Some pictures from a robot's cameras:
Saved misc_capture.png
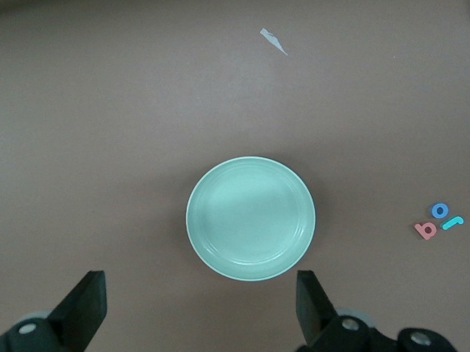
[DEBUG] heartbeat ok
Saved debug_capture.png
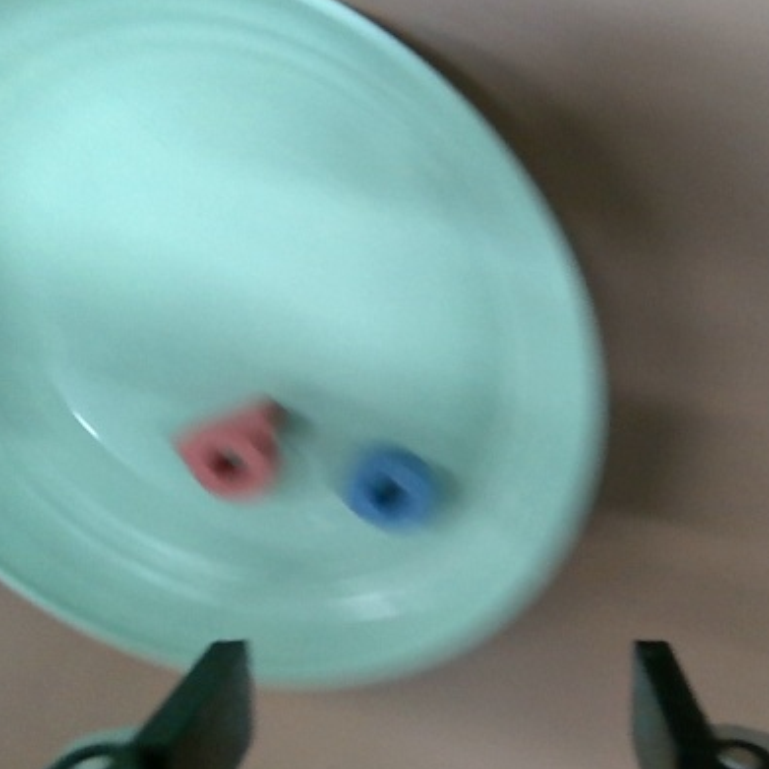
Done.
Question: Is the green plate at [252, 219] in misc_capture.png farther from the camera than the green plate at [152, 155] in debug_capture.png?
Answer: Yes.

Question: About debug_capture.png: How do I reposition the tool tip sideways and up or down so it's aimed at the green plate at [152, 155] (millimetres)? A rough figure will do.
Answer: Left: 72 millimeters; up: 114 millimeters.

